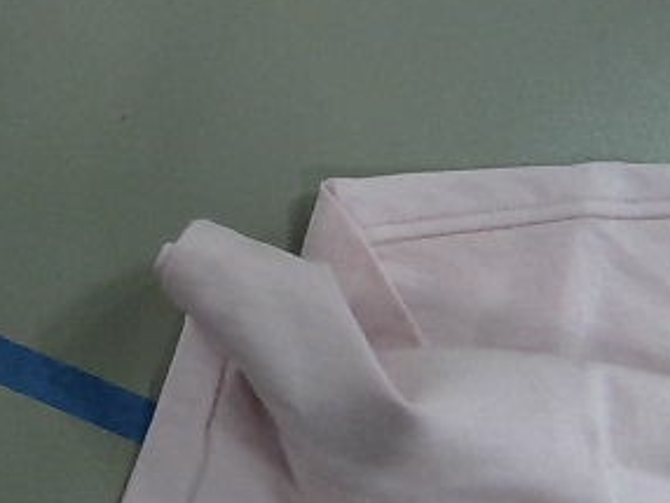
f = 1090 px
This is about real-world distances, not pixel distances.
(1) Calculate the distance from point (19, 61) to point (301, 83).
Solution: Roughly 3 inches
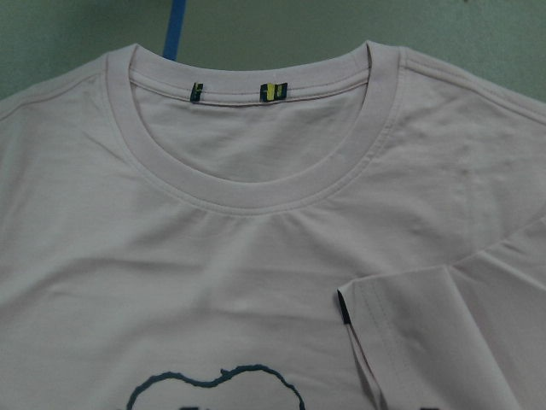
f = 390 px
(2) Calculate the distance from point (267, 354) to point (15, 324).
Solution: Roughly 6 inches
